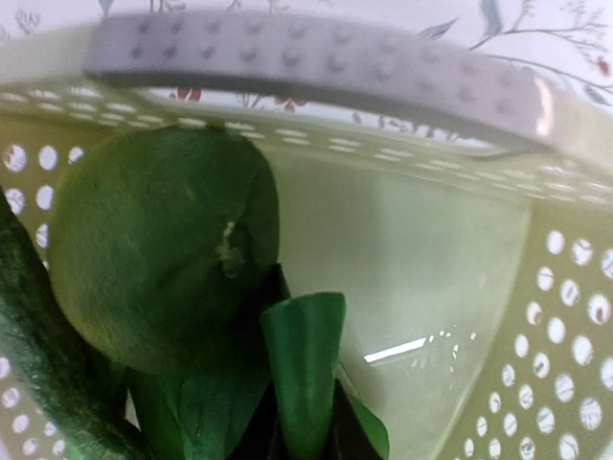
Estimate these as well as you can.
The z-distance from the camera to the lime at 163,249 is 2.9 inches.
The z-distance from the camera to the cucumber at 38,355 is 2.7 inches.
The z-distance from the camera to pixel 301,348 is 2.7 inches.
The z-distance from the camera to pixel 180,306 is 3.0 inches.
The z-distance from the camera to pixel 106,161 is 2.9 inches.
